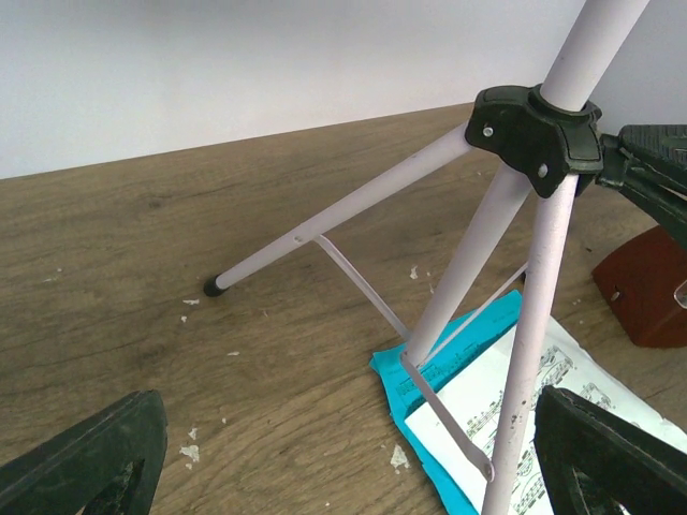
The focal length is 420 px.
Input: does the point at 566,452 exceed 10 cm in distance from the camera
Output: No
